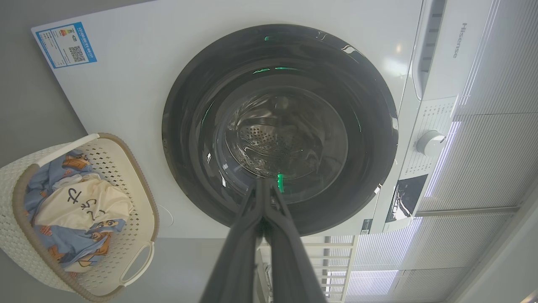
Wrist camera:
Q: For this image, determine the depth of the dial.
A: 42.6 centimeters
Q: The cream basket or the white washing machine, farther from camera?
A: the cream basket
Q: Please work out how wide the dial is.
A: 5.2 centimeters
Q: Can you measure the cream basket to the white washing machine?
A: 40.3 centimeters
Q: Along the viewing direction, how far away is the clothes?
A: 39.1 centimeters
